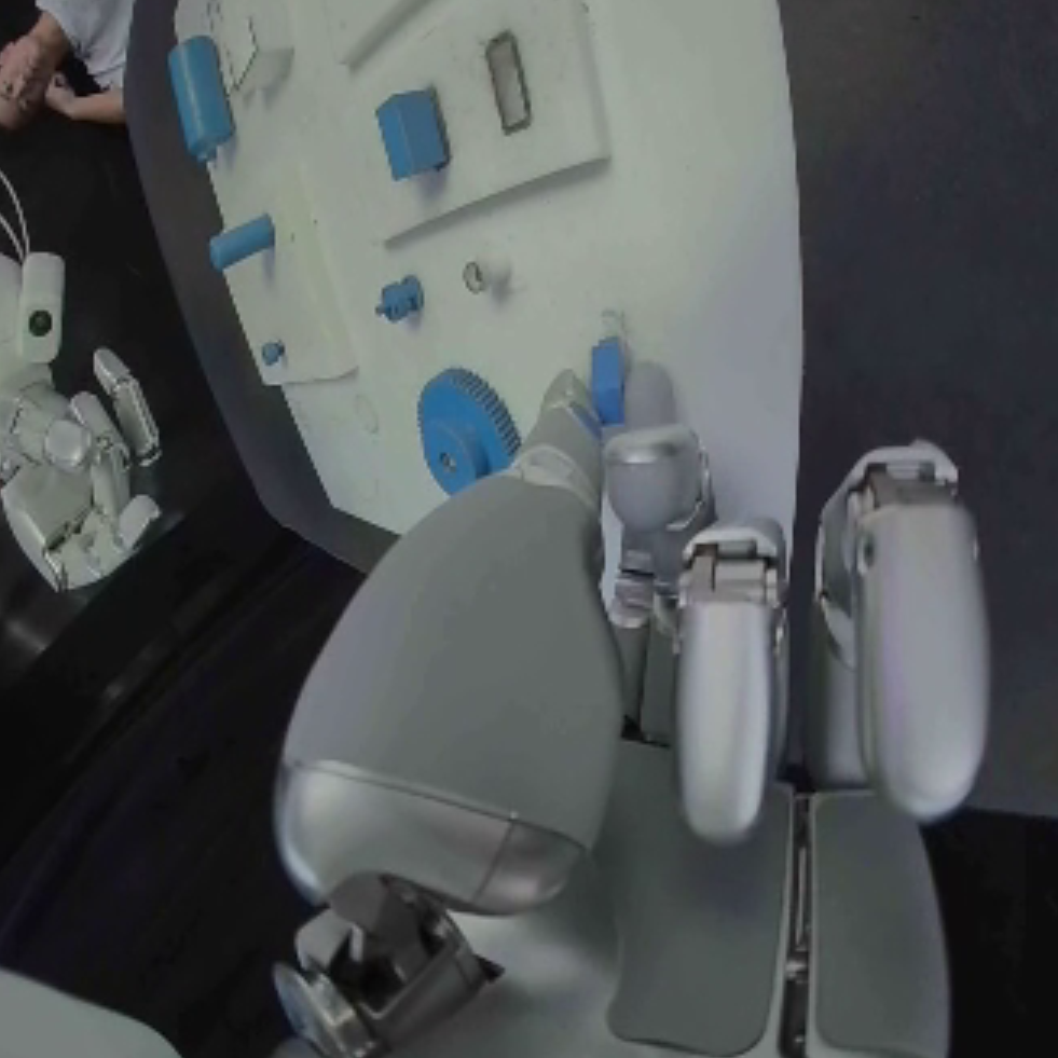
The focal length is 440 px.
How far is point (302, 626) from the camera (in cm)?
77.8
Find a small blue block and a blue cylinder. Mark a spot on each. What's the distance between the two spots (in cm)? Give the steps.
Small blue block: pixel (409, 124), depth ≈ 12.1 cm
Blue cylinder: pixel (260, 234), depth ≈ 20.1 cm
Offset across the image ≈ 12.3 cm
Depth offset = 20.1 - 12.1 = 8.0 cm
Total distance = √(offset across the image² + depth offset²) = √(12.3² + 8.0²) = 14.7 cm
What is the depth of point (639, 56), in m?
0.097
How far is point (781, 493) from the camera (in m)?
0.134
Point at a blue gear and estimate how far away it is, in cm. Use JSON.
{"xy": [464, 428], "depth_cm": 18.7}
